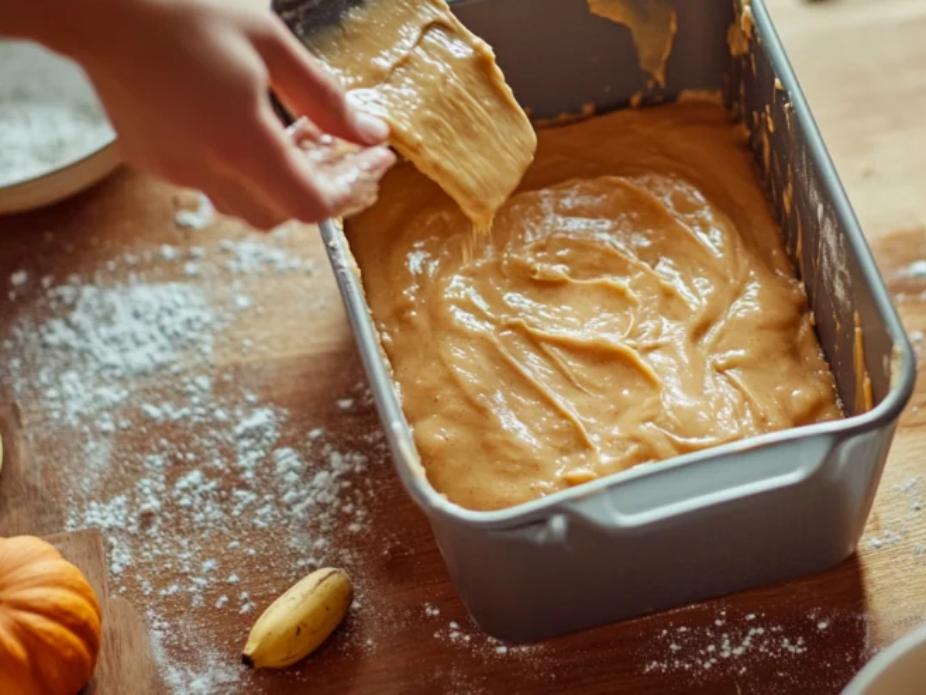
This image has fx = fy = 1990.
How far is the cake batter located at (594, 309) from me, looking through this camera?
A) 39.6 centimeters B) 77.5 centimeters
B) 77.5 centimeters
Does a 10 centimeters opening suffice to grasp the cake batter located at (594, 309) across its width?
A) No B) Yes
A) No
